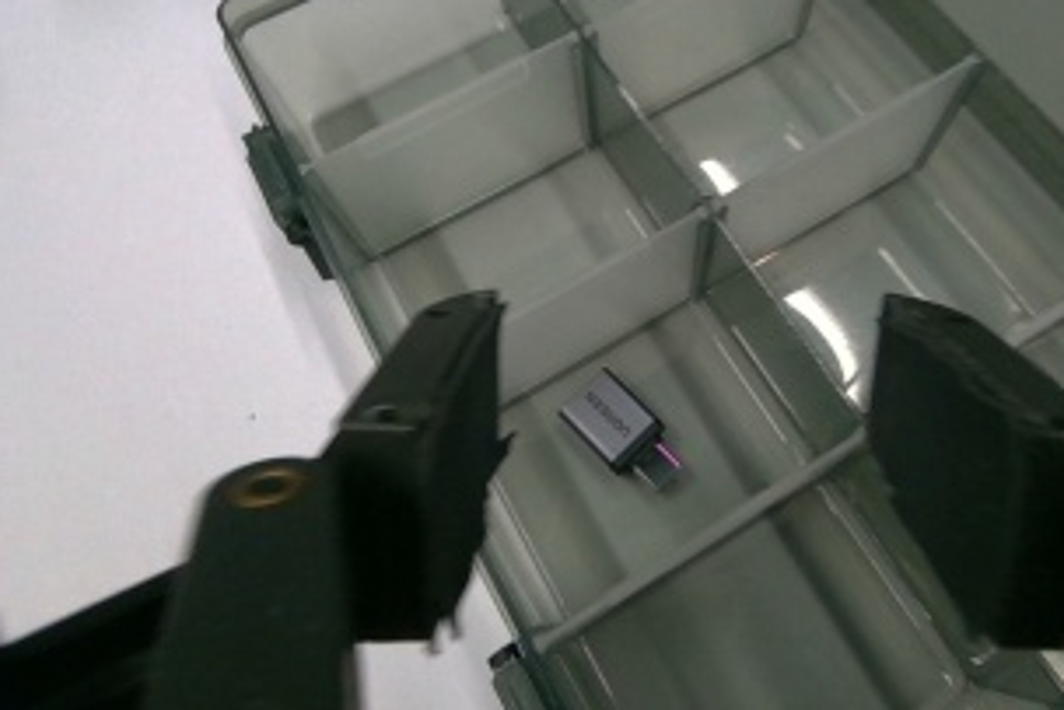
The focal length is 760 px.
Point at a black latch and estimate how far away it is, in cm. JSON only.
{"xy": [271, 159], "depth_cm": 15.6}
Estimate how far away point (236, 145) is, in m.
0.202
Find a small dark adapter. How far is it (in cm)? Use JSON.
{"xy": [603, 414], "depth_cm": 16.0}
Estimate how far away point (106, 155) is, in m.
0.202
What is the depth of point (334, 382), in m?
0.175
